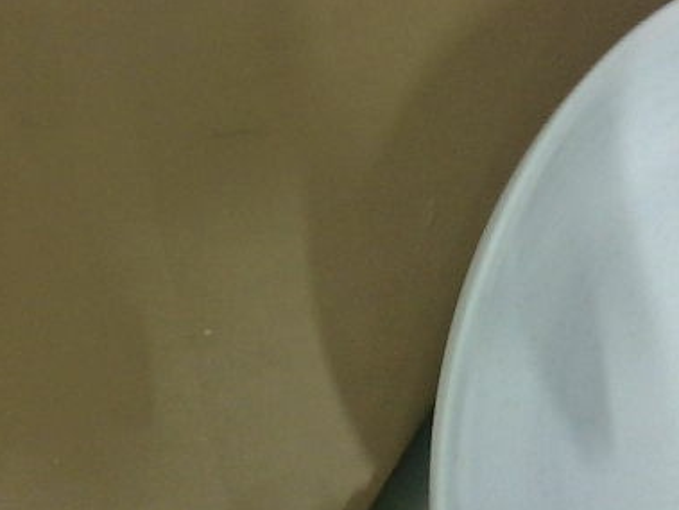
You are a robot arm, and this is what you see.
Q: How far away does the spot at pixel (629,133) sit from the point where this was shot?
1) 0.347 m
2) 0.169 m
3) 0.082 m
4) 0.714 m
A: 2)
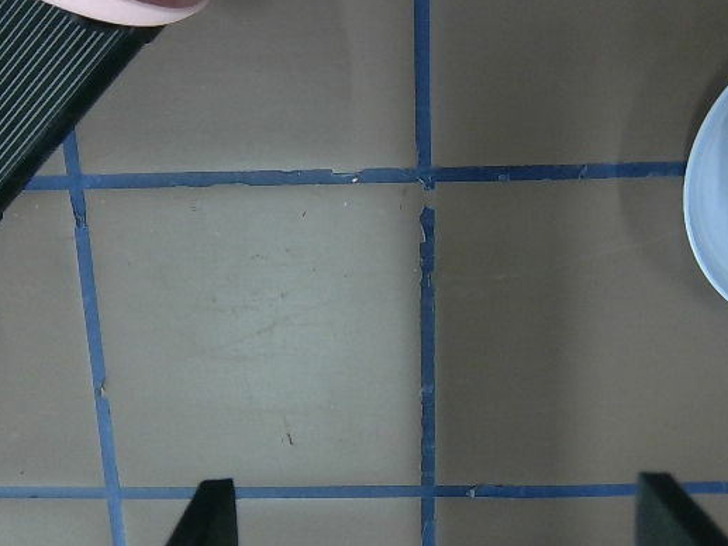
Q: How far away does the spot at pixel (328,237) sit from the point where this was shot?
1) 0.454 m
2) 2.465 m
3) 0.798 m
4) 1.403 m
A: 1)
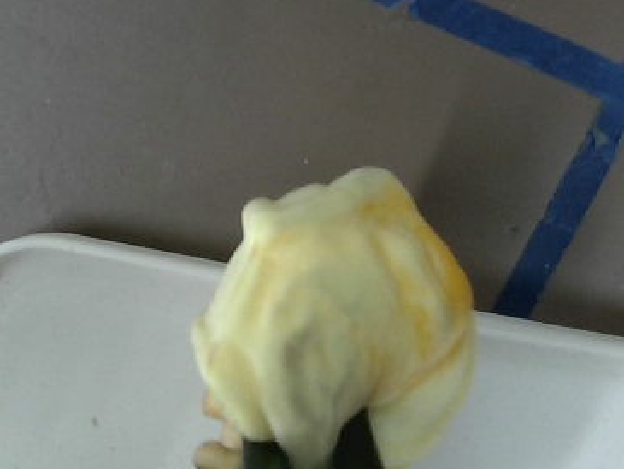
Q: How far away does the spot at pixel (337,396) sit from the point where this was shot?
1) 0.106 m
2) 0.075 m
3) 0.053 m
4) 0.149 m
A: 4)
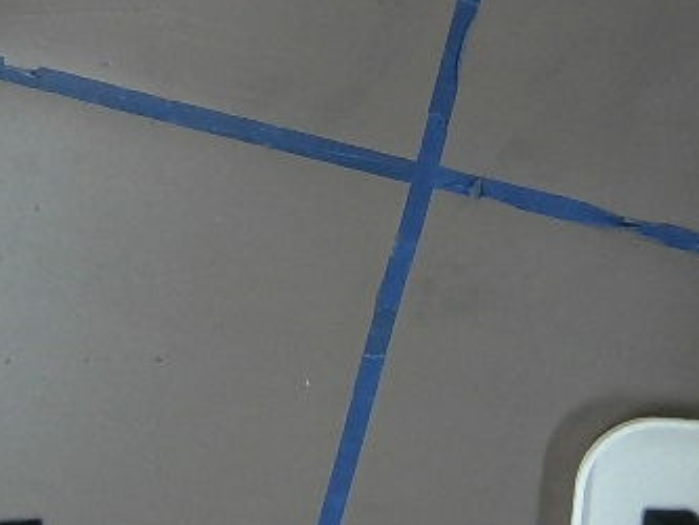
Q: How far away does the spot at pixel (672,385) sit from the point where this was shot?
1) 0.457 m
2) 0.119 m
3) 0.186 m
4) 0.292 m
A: 1)
